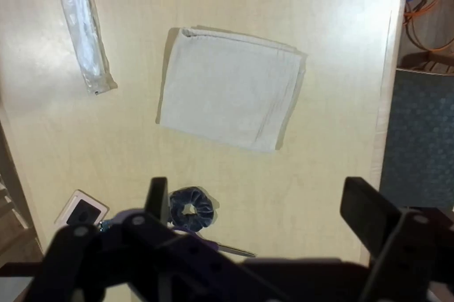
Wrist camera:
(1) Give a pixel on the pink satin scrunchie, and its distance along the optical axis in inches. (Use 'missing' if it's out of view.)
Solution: missing
(2) Give a pixel on the cloth, and its distance along the optical axis in inches. (Use 'missing' if it's out of view.)
Solution: [231, 89], 22.6 inches
(3) Point to a dark scrunchie, then give the depth in inches. (Use 'missing' if it's out of view.)
Solution: [191, 209], 27.3 inches
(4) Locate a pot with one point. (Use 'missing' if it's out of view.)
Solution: missing
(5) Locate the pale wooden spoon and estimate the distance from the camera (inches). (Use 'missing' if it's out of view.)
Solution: missing
